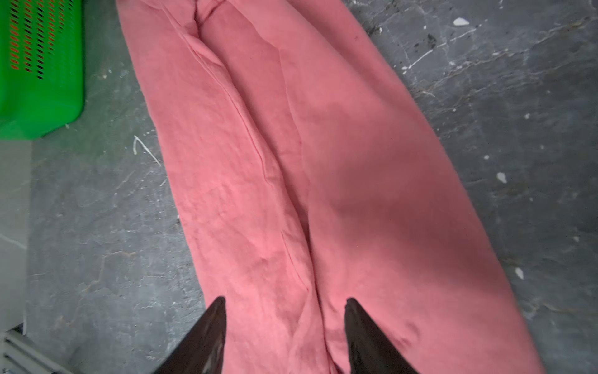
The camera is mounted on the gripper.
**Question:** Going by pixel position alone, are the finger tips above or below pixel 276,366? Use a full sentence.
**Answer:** The finger tips appear above pixel 276,366 in the shot.

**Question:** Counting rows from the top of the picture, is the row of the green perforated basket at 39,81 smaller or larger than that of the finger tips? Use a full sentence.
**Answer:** The row number is smaller for the green perforated basket at 39,81.

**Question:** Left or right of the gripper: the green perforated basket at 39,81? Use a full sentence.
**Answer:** In this image, the green perforated basket at 39,81 sits on the gripper's left.

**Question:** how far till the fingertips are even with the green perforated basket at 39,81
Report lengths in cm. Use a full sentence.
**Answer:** Along where the gripper points, the separation between its tips and the green perforated basket at 39,81 is 27 cm.

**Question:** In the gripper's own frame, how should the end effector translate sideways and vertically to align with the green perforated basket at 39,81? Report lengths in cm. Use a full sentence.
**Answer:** To line the gripper up with the green perforated basket at 39,81 in its own frame, it should move 34 cm to the left and 8 cm up.

